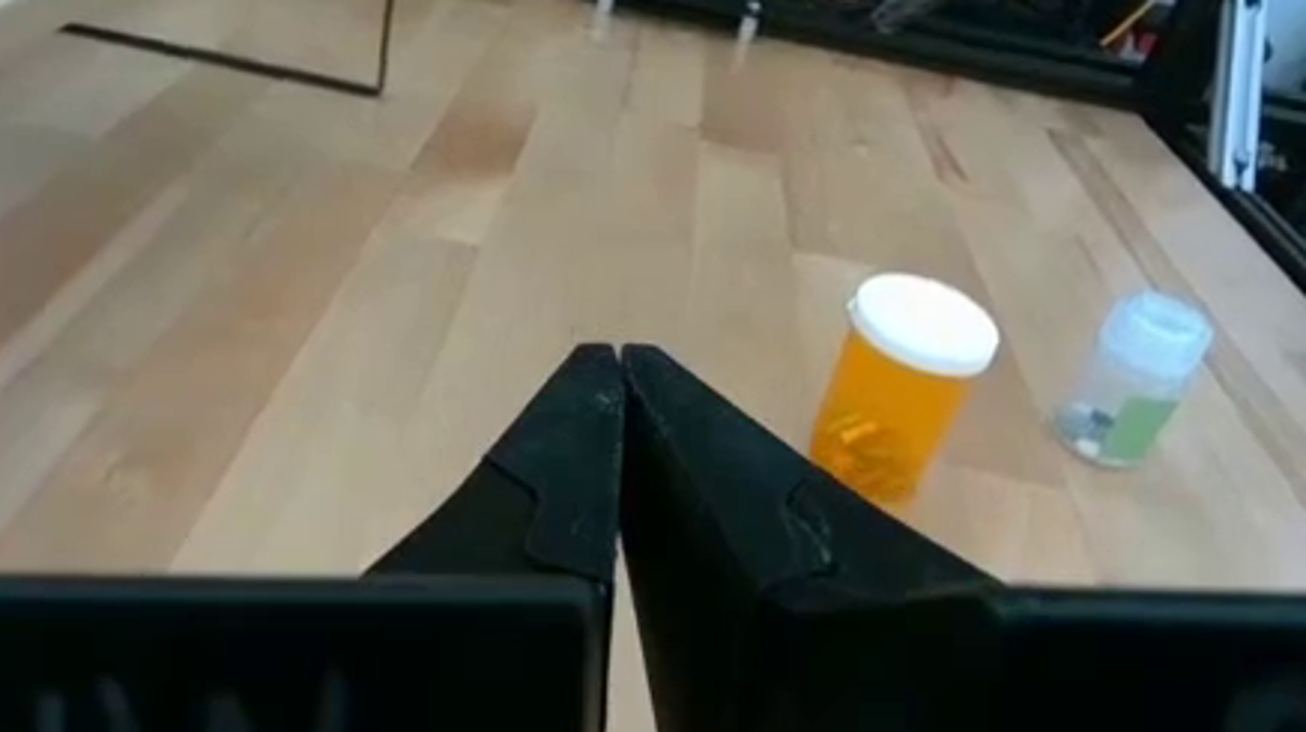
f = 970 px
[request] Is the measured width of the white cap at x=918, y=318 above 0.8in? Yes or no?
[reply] Yes.
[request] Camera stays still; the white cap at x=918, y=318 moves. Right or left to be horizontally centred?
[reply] left
